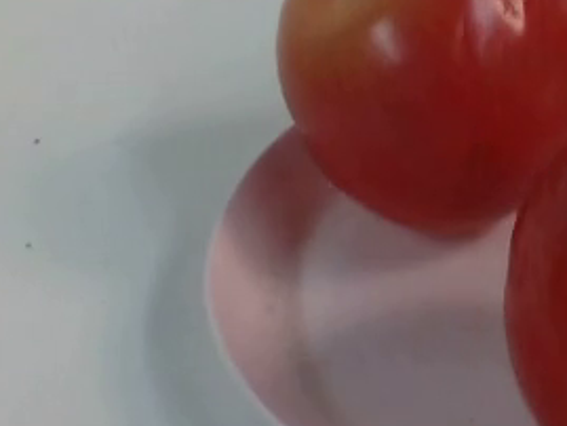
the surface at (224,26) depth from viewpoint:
44.2 cm
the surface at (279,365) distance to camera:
30.7 cm
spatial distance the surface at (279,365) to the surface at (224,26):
16.8 cm
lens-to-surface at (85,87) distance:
41.9 cm
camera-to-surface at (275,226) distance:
33.4 cm
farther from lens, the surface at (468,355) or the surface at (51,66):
the surface at (51,66)
